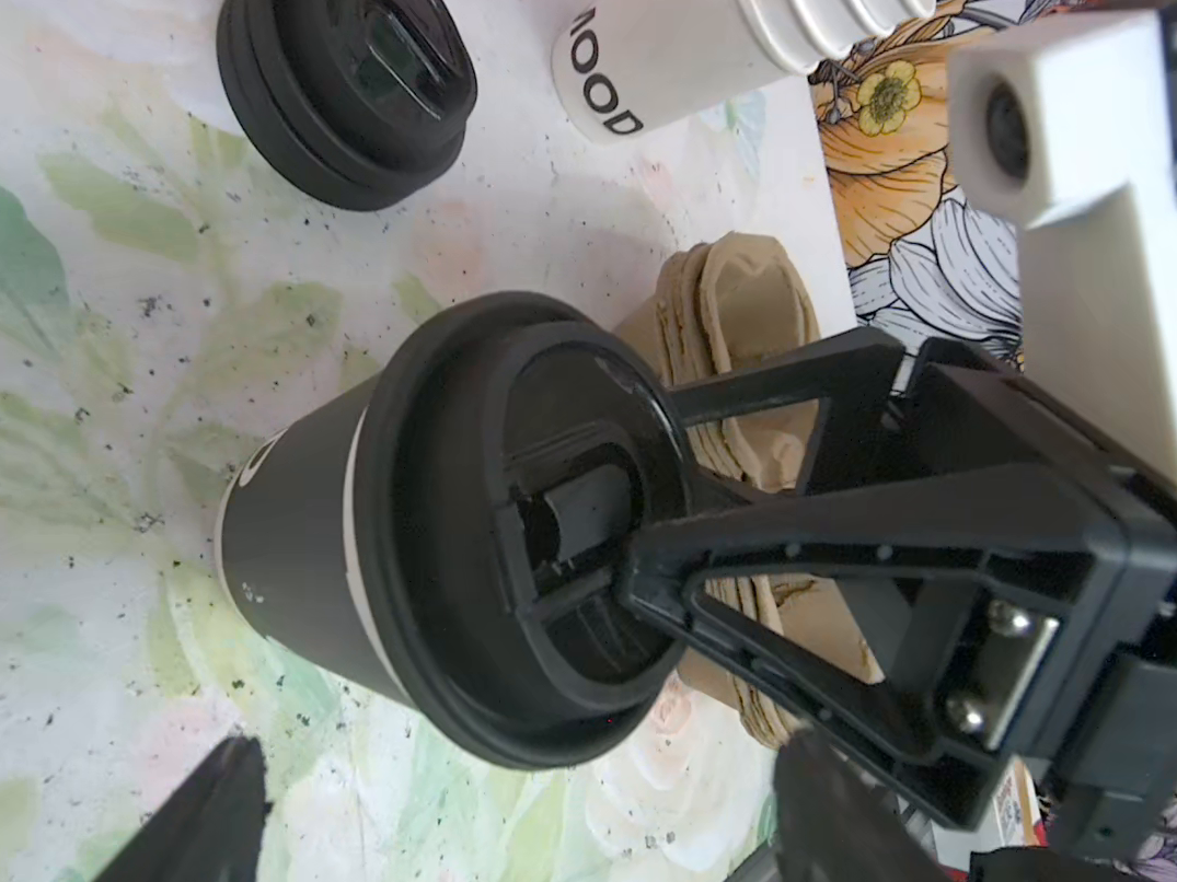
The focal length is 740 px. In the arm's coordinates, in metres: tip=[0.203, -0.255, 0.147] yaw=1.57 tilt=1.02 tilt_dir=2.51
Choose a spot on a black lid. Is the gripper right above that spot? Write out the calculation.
Black lid: pixel (468, 469)
Spot straight below the gripper: (152, 692)
Error right in the image: about 0.005 m
Error up in the image: about 0.041 m
Image right, in the arm's axes = (cos(yaw), sin(yaw)) = (cos(1.57), sin(1.57)) = (0.001, 1.000)
Image up, in the arm's axes = (-sin(yaw), cos(yaw)) = (-1.000, 0.001)
Move = error right * image right + error up * image up = 0.005 * (0.001, 1.000) + 0.041 * (-1.000, 0.001) = (-0.041, 0.005) m
Goal = tip + move = (0.203, -0.255) + (-0.041, 0.005) = (0.162, -0.250) m
Distance to move = sqrt((-0.041)^2 + 0.005^2) = 0.041 m
Lined up (within 0.02 m)? 0.041 >= 0.02, so no
